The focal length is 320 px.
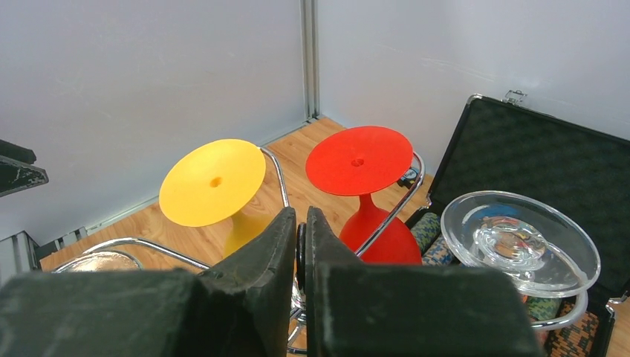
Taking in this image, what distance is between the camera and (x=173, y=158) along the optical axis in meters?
0.751

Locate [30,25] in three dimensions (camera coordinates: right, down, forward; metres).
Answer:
(-0.436, -0.233, 0.490)

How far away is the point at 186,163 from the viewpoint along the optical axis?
22.8cm

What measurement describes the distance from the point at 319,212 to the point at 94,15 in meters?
0.614

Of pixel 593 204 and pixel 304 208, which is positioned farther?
pixel 304 208

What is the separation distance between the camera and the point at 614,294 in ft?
1.456

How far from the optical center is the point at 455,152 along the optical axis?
1.827ft

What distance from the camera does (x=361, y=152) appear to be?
0.739ft

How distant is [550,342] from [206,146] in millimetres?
484

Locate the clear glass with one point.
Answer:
(520, 242)

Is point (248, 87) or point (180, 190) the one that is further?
point (248, 87)

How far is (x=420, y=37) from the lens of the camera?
23.62 inches

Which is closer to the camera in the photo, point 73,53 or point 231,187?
point 231,187

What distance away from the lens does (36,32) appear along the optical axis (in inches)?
19.59

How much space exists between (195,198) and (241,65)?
61.7 centimetres

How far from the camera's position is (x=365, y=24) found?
0.686m

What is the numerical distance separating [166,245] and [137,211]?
0.418 feet

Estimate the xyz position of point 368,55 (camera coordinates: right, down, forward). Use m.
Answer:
(0.128, -0.273, 0.716)
